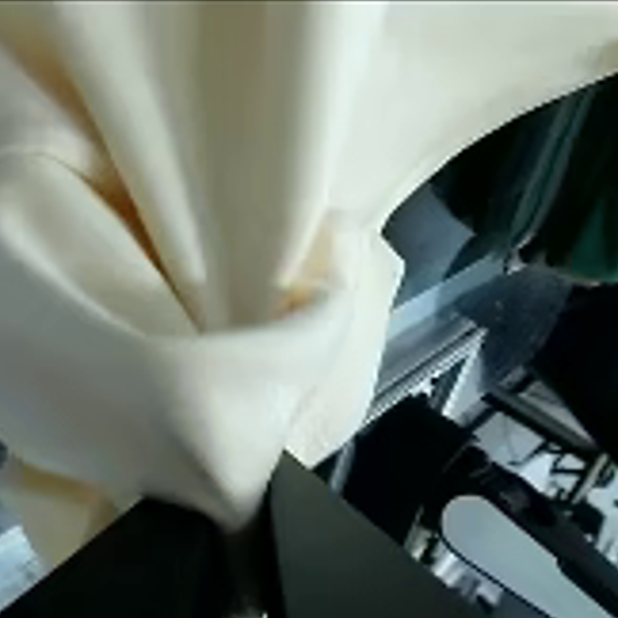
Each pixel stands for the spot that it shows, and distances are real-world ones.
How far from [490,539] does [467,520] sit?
0.91 inches

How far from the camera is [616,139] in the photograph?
2.484 feet

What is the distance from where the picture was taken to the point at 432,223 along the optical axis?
760 mm

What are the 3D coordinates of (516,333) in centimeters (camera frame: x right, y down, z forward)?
(24.7, 3.0, 111.7)

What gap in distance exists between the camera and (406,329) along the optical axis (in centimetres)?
77.9

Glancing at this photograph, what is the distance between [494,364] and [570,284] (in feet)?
0.631

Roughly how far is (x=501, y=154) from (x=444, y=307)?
141 mm

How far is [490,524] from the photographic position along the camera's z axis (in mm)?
731

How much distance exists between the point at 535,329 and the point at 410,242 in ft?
1.656

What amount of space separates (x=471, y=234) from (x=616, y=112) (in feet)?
0.519

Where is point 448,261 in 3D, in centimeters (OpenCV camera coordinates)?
(12.0, -4.1, 80.6)

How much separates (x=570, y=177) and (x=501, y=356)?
0.355 meters

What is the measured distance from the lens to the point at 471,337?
0.911m

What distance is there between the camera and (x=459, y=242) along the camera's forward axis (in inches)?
32.20

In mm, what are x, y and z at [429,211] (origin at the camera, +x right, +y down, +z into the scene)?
(95, -77, 740)

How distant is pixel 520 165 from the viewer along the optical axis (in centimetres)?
80.9

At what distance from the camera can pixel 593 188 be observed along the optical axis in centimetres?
79.2

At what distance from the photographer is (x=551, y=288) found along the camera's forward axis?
113.8cm
